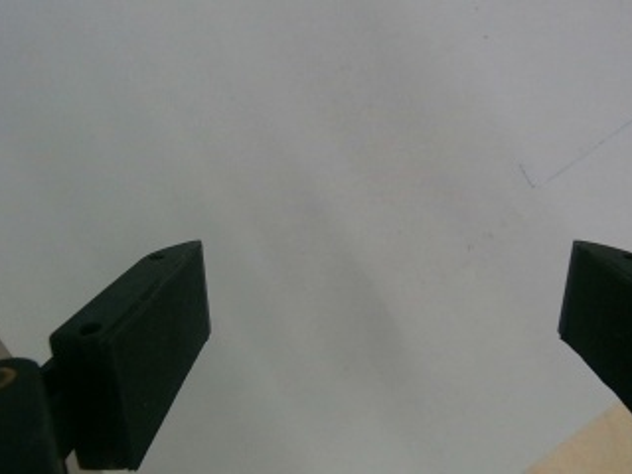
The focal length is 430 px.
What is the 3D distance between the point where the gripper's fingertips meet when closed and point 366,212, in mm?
97

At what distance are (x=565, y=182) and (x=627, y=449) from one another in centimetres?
14.1

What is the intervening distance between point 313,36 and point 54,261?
158mm

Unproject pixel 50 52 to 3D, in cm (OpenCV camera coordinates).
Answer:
(-11.8, -8.3, 19.8)

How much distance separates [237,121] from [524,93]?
0.464 feet

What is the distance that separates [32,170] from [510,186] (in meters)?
0.225

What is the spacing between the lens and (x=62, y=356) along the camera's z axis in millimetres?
62

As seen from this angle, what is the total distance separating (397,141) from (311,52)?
5.9 centimetres

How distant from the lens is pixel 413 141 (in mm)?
206

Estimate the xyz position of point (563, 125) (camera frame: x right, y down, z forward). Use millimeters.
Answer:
(125, -56, 209)

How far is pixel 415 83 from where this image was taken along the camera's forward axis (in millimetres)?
205

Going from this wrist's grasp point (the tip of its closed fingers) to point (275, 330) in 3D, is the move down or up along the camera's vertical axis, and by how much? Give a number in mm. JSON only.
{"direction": "down", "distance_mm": 36}

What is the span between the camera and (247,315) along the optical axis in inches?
8.04

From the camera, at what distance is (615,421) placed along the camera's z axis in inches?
8.25

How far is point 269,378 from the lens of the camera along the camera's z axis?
20.5 centimetres

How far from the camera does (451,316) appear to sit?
21.0 centimetres

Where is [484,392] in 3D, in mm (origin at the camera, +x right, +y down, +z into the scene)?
(86, 79, 211)

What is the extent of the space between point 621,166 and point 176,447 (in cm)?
25.9

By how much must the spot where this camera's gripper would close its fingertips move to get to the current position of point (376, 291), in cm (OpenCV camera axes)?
(1.4, 1.8, 9.6)

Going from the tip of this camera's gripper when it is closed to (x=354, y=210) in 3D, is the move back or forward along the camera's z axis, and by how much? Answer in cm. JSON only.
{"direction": "forward", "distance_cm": 9.4}

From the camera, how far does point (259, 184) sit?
0.204 metres

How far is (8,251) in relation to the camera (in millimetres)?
200
